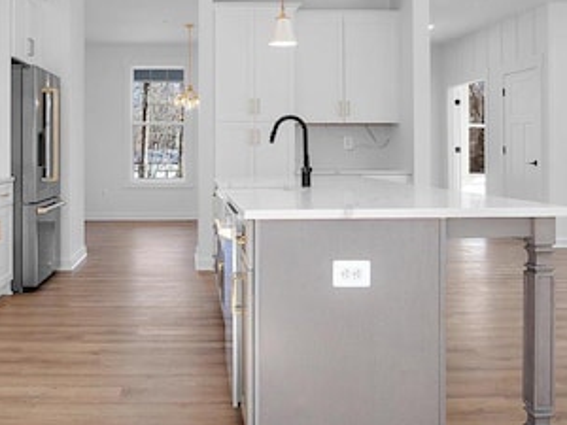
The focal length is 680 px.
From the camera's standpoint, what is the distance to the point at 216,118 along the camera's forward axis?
6.13 m

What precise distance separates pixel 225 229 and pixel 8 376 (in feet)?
4.21

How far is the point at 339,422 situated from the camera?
7.77 feet

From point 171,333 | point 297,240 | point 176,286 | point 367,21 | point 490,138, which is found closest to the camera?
point 297,240

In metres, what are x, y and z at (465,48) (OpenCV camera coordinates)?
(2.62, -2.41, 10.06)

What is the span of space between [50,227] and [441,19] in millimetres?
5660

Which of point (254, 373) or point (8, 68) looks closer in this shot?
point (254, 373)

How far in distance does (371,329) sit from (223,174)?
4.00 metres

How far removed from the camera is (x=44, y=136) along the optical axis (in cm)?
508

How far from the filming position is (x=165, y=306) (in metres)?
4.69

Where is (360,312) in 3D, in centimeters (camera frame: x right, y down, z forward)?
(24, 32, 234)

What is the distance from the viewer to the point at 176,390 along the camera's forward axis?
10.3 feet

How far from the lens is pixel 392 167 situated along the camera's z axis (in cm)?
696

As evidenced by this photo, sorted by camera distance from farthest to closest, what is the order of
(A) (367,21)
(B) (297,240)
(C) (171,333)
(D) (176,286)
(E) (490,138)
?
(E) (490,138) → (A) (367,21) → (D) (176,286) → (C) (171,333) → (B) (297,240)

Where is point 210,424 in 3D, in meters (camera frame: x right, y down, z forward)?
(-0.30, 0.83, 2.77)

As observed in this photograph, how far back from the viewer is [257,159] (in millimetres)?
6195

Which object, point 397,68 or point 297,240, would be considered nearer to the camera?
point 297,240

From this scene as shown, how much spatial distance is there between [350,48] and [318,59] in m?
0.34

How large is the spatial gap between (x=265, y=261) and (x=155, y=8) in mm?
5857

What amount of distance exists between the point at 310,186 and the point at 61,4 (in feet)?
11.1

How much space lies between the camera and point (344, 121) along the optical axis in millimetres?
6636

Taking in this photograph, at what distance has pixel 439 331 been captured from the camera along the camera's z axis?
2395 millimetres

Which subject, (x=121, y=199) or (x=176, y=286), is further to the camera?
(x=121, y=199)
